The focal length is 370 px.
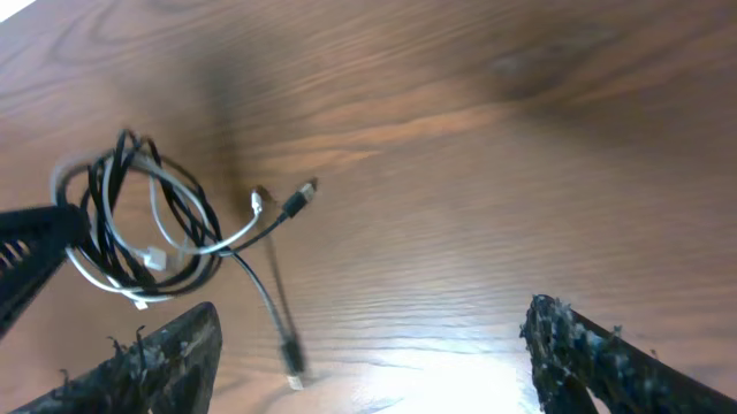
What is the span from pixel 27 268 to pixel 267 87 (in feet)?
0.803

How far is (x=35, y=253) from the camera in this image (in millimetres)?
193

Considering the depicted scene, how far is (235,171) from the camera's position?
0.375 meters

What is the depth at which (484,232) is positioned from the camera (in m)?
0.282

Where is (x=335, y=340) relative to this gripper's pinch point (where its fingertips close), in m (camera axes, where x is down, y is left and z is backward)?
(0.082, 0.025, -0.227)

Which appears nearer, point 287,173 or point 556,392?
point 556,392

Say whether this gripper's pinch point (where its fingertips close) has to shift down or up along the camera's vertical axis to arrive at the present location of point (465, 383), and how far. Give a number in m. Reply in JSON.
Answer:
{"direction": "down", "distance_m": 0.099}

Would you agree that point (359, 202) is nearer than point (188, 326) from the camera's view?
No

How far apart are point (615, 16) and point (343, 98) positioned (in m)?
0.212

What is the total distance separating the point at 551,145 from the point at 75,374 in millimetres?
570

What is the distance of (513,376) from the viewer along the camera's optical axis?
26.8 cm

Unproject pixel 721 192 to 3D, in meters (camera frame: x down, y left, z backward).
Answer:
(-0.008, -0.222, -0.231)

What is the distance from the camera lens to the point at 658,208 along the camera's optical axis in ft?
0.795

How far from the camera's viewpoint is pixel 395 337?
302 millimetres

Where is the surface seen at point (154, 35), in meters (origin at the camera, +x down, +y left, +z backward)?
(-0.200, 0.246, -0.434)

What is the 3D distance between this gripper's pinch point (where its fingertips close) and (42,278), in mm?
196

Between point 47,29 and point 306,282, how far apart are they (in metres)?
0.532

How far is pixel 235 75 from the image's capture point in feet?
1.261

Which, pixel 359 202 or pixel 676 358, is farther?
pixel 359 202

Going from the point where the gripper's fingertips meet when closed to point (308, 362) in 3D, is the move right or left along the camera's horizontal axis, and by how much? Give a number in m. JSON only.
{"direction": "left", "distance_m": 0.050}

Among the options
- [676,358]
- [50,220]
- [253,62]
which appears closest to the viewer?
[50,220]

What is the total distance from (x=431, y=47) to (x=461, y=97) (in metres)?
0.051

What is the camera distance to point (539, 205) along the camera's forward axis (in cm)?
27.0

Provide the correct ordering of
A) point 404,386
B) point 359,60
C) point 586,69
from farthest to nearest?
point 359,60
point 404,386
point 586,69

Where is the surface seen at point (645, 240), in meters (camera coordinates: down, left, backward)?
(0.023, -0.185, -0.244)

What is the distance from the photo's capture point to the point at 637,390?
61mm

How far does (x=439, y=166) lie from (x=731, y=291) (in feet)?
0.650
